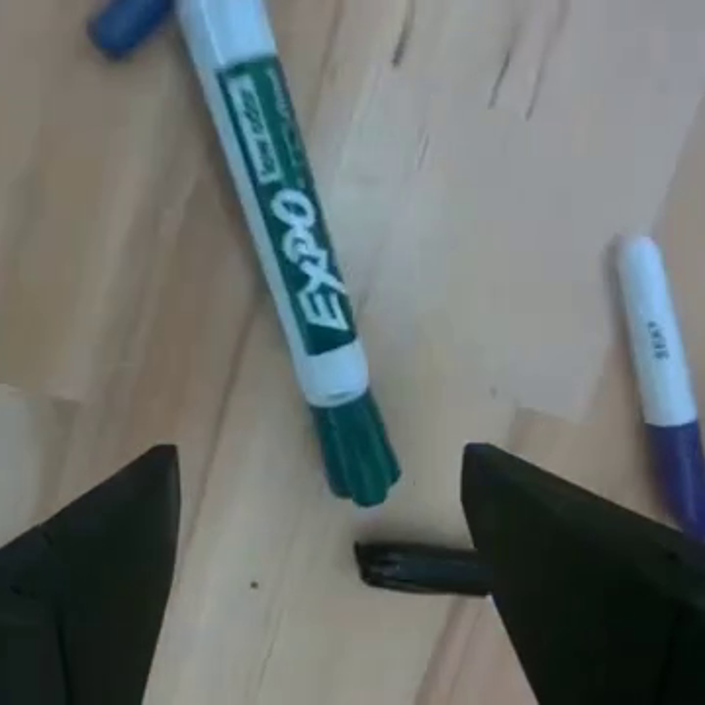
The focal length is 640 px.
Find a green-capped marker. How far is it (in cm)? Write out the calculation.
Position in the image: (288, 216)
Edges: (259, 258), (329, 237)
Span in pixels = sqrt((329 - 259)^2 + (258 - 237)^2) = 73 px
Actual span: about 1.6 cm
Depth = focal length * actual span / span in pixels = 640 * 1.6 / 73 = 14.0 cm
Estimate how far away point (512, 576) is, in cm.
8.8
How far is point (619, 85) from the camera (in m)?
0.159
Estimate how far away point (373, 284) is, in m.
0.158
